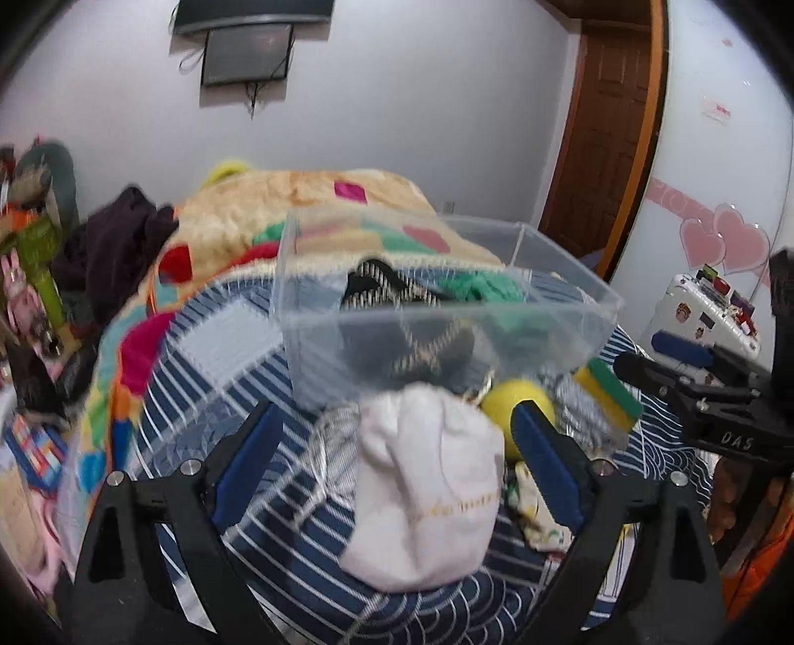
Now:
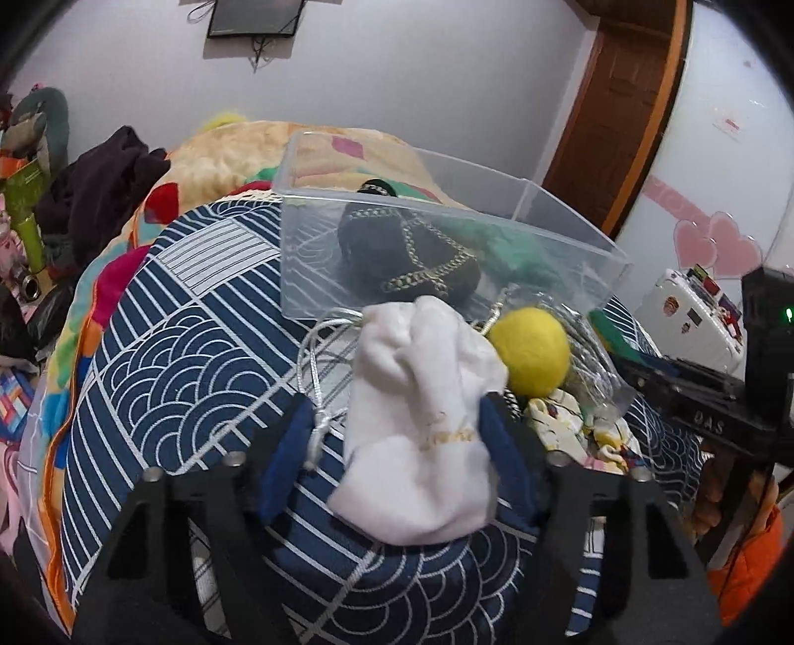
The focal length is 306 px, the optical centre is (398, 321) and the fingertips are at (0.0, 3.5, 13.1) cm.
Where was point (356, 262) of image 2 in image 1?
[356, 349]
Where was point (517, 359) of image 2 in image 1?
[508, 425]
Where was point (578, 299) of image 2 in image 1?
[576, 345]
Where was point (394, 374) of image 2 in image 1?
[385, 460]
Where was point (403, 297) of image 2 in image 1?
[398, 381]
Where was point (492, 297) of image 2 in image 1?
[489, 359]
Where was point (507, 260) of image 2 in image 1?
[502, 321]
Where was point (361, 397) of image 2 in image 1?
[362, 476]
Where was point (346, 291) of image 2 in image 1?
[351, 374]
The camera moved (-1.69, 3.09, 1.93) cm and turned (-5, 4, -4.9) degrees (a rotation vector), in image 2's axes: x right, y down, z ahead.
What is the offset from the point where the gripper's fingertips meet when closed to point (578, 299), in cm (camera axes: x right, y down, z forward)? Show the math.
Match in image 1: (576, 345)
Lens distortion: too large to triangulate
Depth: about 21.0 cm
Right of the camera: about 14.2 cm
Down from the camera: about -1.7 cm
From the fingertips = (right, down, depth) - fingertips = (14.2, -1.7, 21.0) - (0.0, 3.5, 13.1) = (14.2, -5.2, 7.9) cm
If I closed now, would that point be between the fingertips? no
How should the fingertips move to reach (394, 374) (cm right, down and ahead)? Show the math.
Match in image 1: (385, 460)
Lens distortion: too large to triangulate
Depth: about 11.3 cm
Right of the camera = (x - centre x) * depth / focal length = (394 - 398) * 11.3 / 306 = -0.1 cm
Down from the camera = (y - centre y) * depth / focal length = (374 - 321) * 11.3 / 306 = 2.0 cm
From the fingertips = (right, down, depth) - fingertips = (-0.1, 2.0, 11.3) - (0.0, 3.5, 13.1) = (-0.1, -1.5, -1.8) cm
If I closed now, would that point be between the fingertips? no
